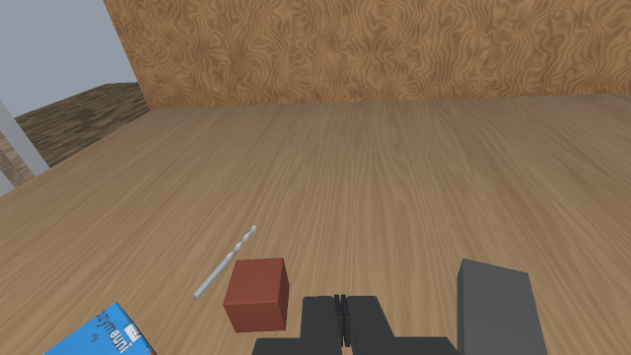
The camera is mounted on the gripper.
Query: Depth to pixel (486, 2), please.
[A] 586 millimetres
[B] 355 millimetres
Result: B
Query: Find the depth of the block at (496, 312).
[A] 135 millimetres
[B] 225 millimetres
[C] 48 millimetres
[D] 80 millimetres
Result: A
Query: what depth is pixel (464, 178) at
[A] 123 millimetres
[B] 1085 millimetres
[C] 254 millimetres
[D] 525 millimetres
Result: C
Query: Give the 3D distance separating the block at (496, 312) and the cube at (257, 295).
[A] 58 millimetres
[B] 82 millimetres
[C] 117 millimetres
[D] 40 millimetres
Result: C
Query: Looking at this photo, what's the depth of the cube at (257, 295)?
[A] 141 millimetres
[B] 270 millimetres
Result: A
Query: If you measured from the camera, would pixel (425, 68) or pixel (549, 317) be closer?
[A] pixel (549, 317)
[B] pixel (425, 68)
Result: A
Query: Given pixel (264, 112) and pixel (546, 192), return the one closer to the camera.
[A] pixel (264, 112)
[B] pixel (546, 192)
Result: B
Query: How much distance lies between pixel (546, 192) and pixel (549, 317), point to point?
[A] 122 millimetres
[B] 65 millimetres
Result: A
